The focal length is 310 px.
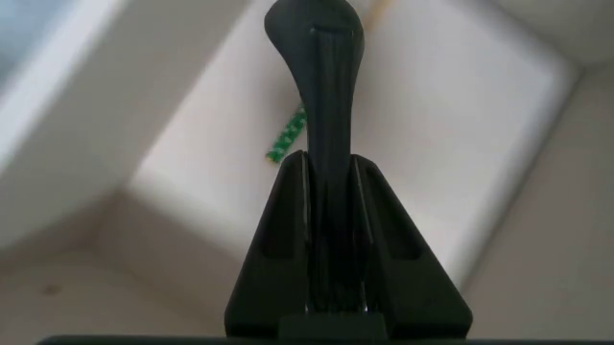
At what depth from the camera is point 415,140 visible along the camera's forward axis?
1.027 feet

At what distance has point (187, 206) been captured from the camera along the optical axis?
302 millimetres

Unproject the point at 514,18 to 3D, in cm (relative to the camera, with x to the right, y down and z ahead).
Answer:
(20.6, -15.1, 30.6)

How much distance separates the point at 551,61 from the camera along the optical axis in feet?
1.030

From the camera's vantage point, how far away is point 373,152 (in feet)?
1.009

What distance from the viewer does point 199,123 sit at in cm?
29.8

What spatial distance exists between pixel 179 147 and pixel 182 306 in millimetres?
155

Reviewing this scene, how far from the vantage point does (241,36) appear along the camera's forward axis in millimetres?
293

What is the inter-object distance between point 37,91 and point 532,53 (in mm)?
409

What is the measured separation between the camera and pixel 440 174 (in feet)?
1.049

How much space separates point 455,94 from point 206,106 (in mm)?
246

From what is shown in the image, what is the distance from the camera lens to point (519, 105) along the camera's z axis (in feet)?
1.041

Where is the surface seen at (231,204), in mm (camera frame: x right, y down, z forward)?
(-72, 32, 304)

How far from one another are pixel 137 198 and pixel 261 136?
0.438 ft

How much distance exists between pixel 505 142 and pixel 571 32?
11.2 cm

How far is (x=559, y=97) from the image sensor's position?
0.314 meters

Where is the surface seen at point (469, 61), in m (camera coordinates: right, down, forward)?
(0.165, -0.111, 0.314)

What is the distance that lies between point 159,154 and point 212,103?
0.071 meters
